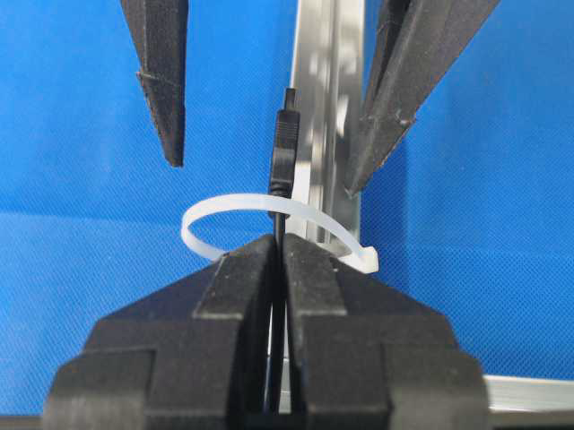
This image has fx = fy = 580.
camera to the spot at (x=33, y=321) distance pls
Answer in a sentence. -> Measured from the camera, the spot at (x=33, y=321) is 21.9 centimeters away.
Range to the spot at (x=17, y=316)? Answer in a sentence. -> In this image, the depth of the spot at (x=17, y=316) is roughly 22.0 centimeters.
Depth reading at the spot at (x=434, y=167)? Answer in a sentence. -> From the lens, the spot at (x=434, y=167) is about 25.0 centimeters away.
What is the direct line distance between the spot at (x=209, y=64) and the spot at (x=33, y=321)? Answer in a sentence. -> The segment joining the spot at (x=209, y=64) and the spot at (x=33, y=321) has a length of 13.8 centimeters.
So how far is the spot at (x=510, y=232) from the spot at (x=17, y=316)? Answer in a sentence. -> From the spot at (x=510, y=232) to the spot at (x=17, y=316) it is 19.6 centimeters.
